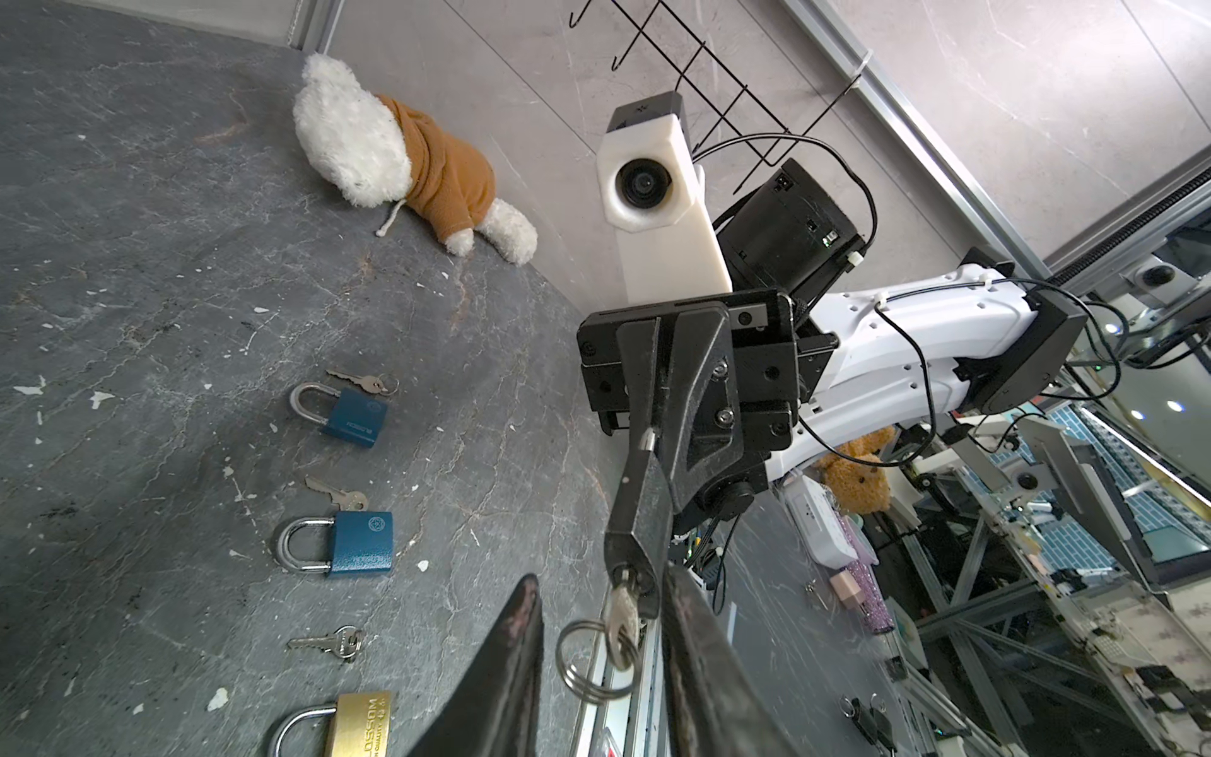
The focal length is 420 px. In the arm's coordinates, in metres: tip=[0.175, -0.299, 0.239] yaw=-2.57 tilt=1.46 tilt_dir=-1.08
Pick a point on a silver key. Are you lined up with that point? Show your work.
Silver key: pixel (619, 612)
Where the gripper would land if lowered vertically: below the image
Error right in the image ≈ 0.010 m
Error up in the image ≈ 0.004 m
Image right, in the arm's axes = (cos(yaw), sin(yaw)) = (cos(-2.57), sin(-2.57)) = (-0.841, -0.541)
Image up, in the arm's axes = (-sin(yaw), cos(yaw)) = (0.541, -0.841)
Move = error right * image right + error up * image up = 0.010 * (-0.841, -0.541) + 0.004 * (0.541, -0.841) = (-0.006, -0.009) m
Target = tip + move = (0.175, -0.299) + (-0.006, -0.009) = (0.169, -0.308) m
Length of the move = sqrt((-0.006)^2 + (-0.009)^2) = 0.011 m
Lined up (within 0.02 m)? 0.011 < 0.02, so yes
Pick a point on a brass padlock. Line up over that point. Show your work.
Brass padlock: pixel (357, 724)
Where the gripper would land if lowered vertically: below the image
Error right in the image ≈ 0.001 m
Error up in the image ≈ 0.034 m
Image right, in the arm's axes = (cos(yaw), sin(yaw)) = (cos(-2.57), sin(-2.57)) = (-0.841, -0.541)
Image up, in the arm's axes = (-sin(yaw), cos(yaw)) = (0.541, -0.841)
Move = error right * image right + error up * image up = 0.001 * (-0.841, -0.541) + 0.034 * (0.541, -0.841) = (0.018, -0.029) m
Target = tip + move = (0.175, -0.299) + (0.018, -0.029) = (0.193, -0.328) m
Length of the move = sqrt(0.018^2 + (-0.029)^2) = 0.034 m
Lined up before the move (within 0.02 m)? 0.034 >= 0.02, so no
